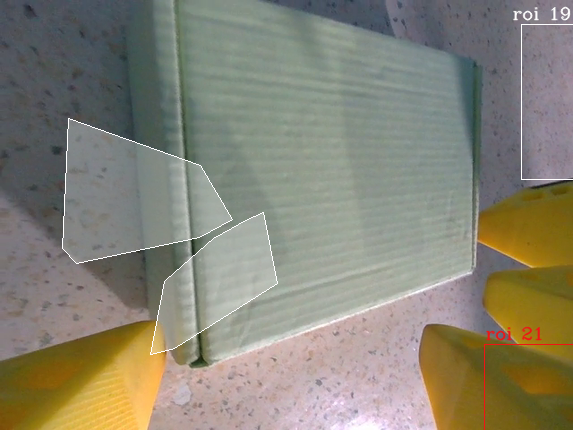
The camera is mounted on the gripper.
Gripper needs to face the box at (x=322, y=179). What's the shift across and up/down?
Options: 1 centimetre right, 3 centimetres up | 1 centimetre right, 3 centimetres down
1 centimetre right, 3 centimetres up
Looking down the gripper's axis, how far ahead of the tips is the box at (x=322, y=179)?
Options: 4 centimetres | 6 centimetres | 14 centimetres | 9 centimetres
4 centimetres
